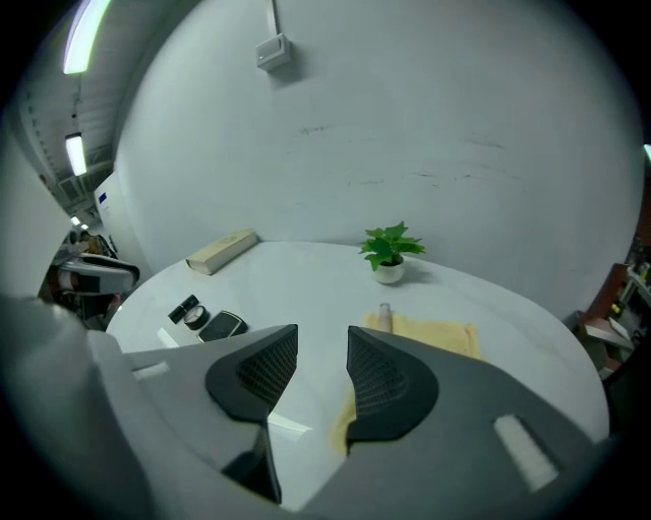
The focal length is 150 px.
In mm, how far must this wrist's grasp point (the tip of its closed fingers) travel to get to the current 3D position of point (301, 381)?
102

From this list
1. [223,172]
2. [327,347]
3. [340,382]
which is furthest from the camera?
[223,172]

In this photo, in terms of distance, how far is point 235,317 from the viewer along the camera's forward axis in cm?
21.6

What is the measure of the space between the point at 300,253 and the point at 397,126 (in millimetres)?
404

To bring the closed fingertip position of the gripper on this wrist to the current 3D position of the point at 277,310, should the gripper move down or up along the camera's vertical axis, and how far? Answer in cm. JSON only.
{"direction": "down", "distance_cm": 4.4}

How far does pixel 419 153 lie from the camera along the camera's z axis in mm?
285

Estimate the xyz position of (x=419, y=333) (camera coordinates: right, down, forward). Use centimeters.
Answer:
(12.1, 10.2, 16.7)

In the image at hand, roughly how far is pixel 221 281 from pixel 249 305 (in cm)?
15.2

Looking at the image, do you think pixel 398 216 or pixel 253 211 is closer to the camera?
pixel 398 216

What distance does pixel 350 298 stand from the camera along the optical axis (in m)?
0.254

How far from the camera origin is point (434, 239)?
36.2 centimetres

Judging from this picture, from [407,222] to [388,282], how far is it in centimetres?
20.1

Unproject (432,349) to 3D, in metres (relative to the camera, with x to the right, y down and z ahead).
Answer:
(0.057, 0.051, 0.064)

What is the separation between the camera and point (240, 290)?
309mm

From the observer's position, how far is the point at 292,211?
0.459 metres

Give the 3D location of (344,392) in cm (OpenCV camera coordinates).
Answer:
(2.0, 14.6, 12.9)

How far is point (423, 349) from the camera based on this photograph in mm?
65

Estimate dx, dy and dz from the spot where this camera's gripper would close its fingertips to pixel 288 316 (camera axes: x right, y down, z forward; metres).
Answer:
(-0.053, 0.048, 0.129)

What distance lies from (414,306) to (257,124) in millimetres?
592

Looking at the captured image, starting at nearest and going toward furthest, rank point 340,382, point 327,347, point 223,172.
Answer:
point 340,382 → point 327,347 → point 223,172

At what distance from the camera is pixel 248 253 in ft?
1.587

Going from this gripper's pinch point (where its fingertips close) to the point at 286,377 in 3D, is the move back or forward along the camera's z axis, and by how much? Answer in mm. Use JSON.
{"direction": "back", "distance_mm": 26}

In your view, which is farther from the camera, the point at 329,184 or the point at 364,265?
the point at 329,184

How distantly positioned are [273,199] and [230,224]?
263 millimetres

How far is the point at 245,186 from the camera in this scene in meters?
0.466

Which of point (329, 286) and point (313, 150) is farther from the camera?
point (313, 150)

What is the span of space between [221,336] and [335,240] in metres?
0.368
